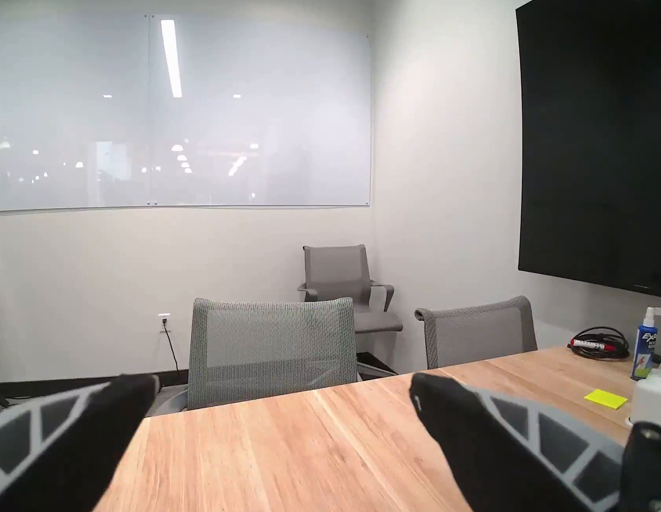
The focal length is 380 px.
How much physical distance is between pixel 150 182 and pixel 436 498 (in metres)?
2.237

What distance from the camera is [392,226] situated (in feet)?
8.071

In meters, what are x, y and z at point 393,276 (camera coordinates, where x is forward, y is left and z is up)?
(2.457, -0.412, -0.123)

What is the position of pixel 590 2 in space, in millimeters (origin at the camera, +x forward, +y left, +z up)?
(1015, -784, 754)

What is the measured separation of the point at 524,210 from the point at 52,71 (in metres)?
2.563

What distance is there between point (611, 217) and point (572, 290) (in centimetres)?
34.5

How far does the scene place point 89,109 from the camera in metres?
2.040

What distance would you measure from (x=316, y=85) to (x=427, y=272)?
1416mm

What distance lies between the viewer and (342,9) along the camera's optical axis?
8.343ft

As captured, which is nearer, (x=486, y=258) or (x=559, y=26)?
(x=559, y=26)

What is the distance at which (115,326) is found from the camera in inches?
85.80

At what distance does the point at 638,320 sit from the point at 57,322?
2770mm

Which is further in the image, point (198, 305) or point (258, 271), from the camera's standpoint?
point (258, 271)

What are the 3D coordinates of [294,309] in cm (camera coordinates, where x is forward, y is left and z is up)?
(103.3, 9.3, -14.5)

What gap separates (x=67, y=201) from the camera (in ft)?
6.663

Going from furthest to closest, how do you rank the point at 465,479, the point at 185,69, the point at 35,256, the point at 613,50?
1. the point at 185,69
2. the point at 35,256
3. the point at 613,50
4. the point at 465,479

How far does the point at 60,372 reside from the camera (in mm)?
2077

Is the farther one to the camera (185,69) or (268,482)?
(185,69)

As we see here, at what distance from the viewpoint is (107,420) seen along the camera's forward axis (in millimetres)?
77

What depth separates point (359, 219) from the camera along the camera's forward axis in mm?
2692

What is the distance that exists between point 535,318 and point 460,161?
31.59 inches

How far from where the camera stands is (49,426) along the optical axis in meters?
0.064

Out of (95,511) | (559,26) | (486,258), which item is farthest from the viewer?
(486,258)
